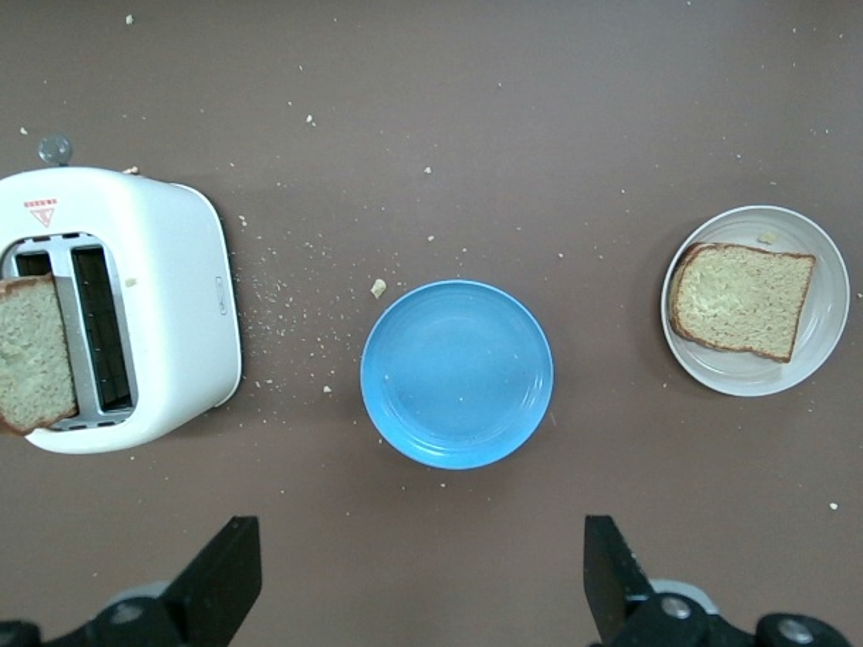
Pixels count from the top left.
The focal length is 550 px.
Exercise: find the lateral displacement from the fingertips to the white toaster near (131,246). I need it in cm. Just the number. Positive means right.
-23.6
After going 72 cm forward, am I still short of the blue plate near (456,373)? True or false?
False
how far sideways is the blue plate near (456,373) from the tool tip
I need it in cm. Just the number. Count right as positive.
0.7
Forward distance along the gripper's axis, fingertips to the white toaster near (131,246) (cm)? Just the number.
25.5
